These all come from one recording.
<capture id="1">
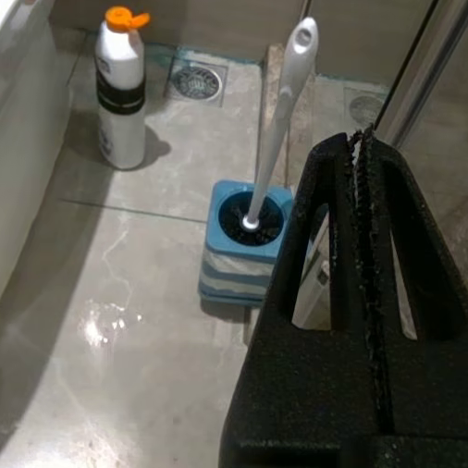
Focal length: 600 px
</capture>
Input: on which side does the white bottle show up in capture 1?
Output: left
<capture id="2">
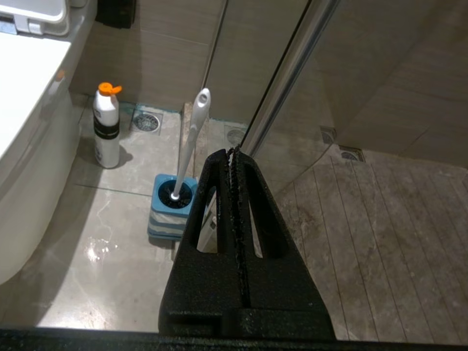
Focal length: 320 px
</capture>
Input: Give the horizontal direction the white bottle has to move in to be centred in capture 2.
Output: right
